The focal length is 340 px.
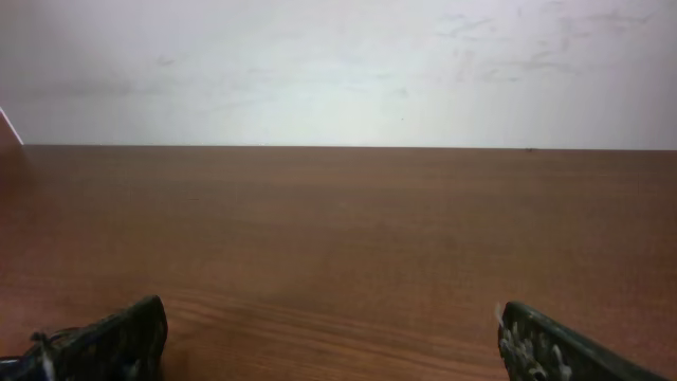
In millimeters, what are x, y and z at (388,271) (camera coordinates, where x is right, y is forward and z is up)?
(55, 352, -83)

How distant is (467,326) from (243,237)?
273mm

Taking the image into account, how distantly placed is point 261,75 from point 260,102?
5.0cm

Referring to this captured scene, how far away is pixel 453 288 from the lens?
32.4 centimetres

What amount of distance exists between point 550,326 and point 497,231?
13.65 inches

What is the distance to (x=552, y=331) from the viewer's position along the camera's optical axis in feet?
0.239

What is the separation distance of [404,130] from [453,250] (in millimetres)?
295

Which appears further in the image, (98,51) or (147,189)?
(98,51)

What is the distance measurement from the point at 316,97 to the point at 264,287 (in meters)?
0.384

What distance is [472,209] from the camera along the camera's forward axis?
1.428 ft

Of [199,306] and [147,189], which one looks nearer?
[199,306]

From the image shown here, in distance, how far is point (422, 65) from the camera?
55.1 cm

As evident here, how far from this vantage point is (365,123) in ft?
2.044

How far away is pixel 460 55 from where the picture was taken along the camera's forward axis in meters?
0.530

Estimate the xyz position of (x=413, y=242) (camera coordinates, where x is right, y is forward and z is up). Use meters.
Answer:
(0.088, 0.390, -0.060)

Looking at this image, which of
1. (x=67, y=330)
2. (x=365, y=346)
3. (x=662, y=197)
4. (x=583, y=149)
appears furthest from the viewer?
(x=583, y=149)

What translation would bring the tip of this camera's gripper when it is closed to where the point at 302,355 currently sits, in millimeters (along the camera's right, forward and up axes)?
(-27, 184, -100)

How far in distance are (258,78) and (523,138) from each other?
47.3 cm

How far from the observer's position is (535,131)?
556 mm

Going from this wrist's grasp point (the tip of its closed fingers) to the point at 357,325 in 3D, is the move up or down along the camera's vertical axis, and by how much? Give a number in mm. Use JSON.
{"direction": "down", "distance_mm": 83}

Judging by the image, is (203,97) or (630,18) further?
(203,97)

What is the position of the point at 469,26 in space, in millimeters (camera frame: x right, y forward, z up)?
(199, 508, 243)

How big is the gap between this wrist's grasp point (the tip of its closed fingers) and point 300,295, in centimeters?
25.2

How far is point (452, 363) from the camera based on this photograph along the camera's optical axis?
0.259m

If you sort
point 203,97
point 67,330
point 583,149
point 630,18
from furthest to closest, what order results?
point 203,97
point 583,149
point 630,18
point 67,330

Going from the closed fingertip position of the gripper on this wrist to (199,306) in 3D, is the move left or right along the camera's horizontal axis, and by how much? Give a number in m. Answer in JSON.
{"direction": "left", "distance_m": 0.133}

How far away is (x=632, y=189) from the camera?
17.25 inches
